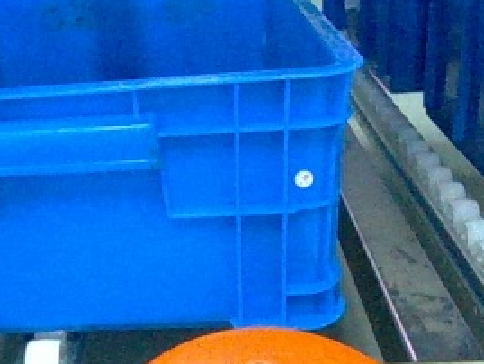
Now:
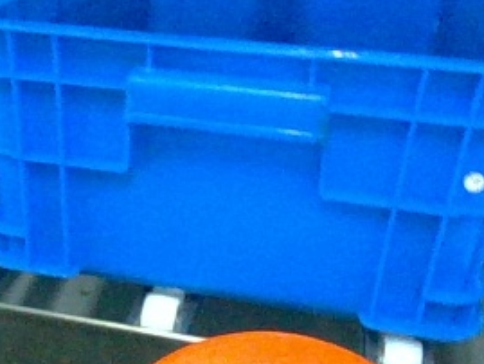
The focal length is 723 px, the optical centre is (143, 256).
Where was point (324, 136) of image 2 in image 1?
[159, 160]
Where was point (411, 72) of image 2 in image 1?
[224, 89]
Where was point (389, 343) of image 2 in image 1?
hidden
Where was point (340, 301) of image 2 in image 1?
[212, 311]
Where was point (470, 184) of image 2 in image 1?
[300, 181]
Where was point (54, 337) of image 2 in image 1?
out of view
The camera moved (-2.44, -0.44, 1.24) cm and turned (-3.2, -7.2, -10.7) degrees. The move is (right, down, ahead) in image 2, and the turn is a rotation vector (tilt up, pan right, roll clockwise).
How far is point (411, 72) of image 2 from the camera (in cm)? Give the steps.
Same point in image 1: (224, 89)
Lens distortion: small
Corrected for the turn = (224, 89) rotated by (3.2, 7.2, 10.7) degrees = (354, 69)
Parallax in x = 354 - 411 = -57 px
Pixels from centre = 354 - 143 = 211 px
Depth = (focal length * move right - pixels from centre * move ahead) / parallax = (723 * (-2.44) - 211 * 1.24) / (-57) = (-1764.12 - 261.64) / (-57) = -2025.76 / (-57) = 35.5 cm
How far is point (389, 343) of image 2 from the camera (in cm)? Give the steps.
Same point in image 1: hidden, so can't triangulate
Depth by eye ~ 43.0 cm
